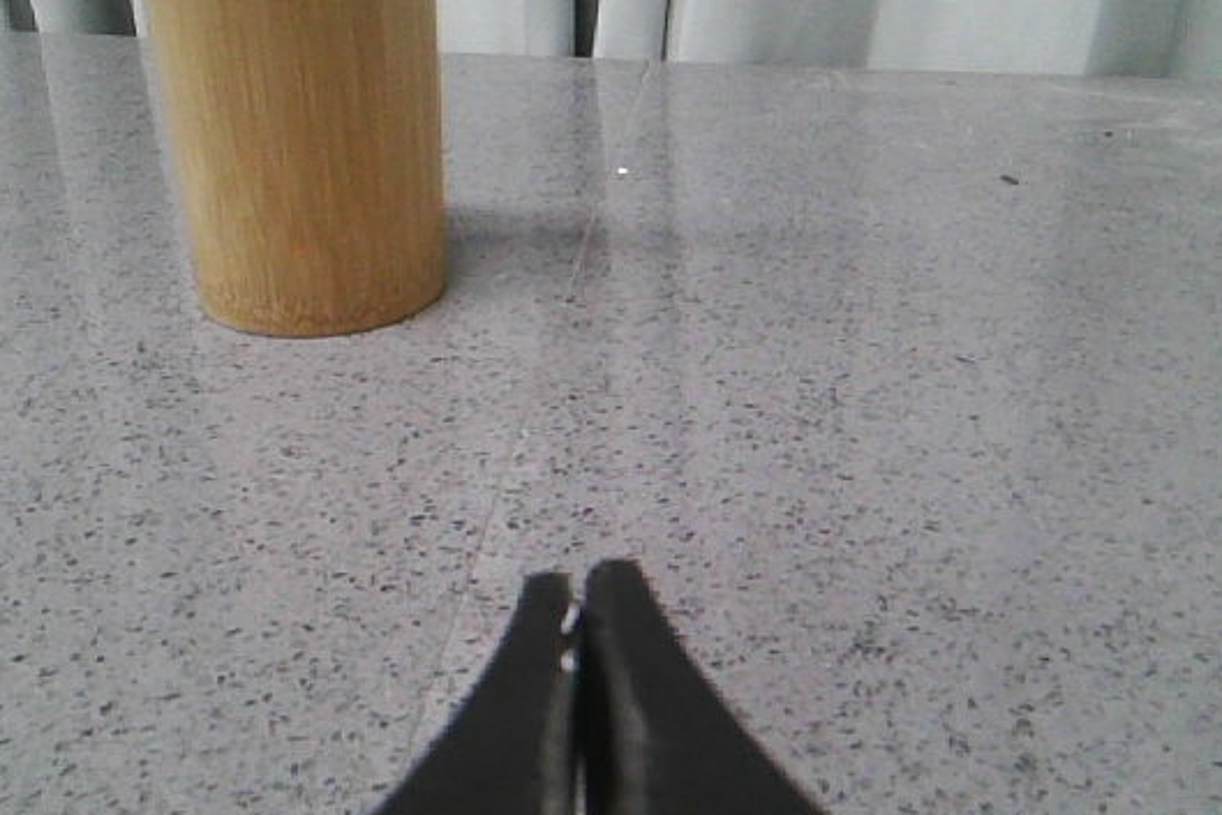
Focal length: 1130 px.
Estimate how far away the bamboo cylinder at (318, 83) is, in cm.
32.3
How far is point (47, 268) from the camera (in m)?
0.39
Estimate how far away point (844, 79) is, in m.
0.62
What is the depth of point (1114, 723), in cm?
20.9
